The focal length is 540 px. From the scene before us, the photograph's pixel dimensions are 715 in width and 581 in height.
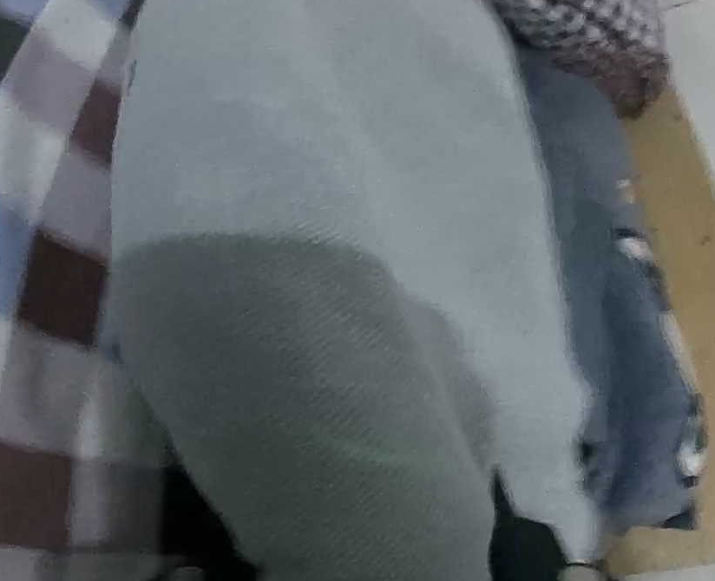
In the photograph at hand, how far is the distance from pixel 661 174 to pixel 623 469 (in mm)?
801

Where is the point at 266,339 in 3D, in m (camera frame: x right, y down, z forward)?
(-0.014, 0.008, 0.084)

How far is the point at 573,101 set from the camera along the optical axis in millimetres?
1041

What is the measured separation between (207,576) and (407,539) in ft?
0.109

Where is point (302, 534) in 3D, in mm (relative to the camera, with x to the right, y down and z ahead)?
(-9, 38, 78)

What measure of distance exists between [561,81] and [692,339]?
2.106ft

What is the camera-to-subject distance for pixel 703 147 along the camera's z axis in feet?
3.916

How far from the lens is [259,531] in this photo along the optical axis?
80 mm

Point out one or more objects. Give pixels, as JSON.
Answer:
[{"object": "light grey-blue garment", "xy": [337, 130]}]

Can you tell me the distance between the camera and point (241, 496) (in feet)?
0.266

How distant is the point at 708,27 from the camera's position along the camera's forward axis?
4.122ft

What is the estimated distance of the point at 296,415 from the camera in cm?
8.2

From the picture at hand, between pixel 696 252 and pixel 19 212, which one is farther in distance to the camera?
pixel 696 252

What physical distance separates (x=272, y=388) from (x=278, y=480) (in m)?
0.015

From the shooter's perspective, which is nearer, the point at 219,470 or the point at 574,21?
the point at 219,470

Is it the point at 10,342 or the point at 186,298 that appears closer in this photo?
the point at 186,298

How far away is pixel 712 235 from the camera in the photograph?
1.094 m

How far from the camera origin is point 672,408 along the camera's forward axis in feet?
2.345
